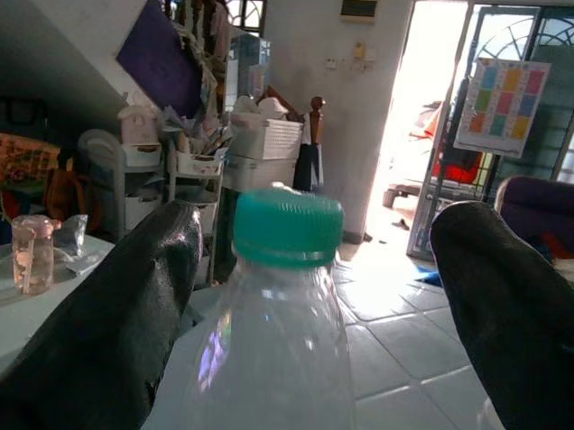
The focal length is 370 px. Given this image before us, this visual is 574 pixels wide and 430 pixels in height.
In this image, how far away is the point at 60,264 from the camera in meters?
0.956

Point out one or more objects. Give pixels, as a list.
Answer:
- bottle [286,297]

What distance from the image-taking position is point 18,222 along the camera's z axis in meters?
0.848

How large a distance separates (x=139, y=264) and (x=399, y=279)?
1.998 feet

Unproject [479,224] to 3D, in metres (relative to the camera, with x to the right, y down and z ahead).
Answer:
(0.045, 0.002, 0.086)

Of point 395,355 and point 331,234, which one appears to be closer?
point 331,234

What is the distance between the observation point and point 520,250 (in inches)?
2.91

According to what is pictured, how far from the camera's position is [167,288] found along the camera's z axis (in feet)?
0.253

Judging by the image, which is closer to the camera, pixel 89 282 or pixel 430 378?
pixel 89 282

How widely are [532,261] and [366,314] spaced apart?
441 millimetres

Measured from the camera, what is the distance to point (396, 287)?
1.943ft

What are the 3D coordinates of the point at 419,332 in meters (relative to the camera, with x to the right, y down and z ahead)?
(0.167, 0.148, 0.463)

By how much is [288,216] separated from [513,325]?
0.160ft

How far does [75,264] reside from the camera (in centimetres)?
100.4

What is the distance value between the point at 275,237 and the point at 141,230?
0.029 m

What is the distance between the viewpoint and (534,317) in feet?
0.209

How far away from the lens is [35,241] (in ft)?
2.805

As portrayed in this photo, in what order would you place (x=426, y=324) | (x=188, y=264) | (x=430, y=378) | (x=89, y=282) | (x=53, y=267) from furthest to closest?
(x=53, y=267)
(x=426, y=324)
(x=430, y=378)
(x=188, y=264)
(x=89, y=282)
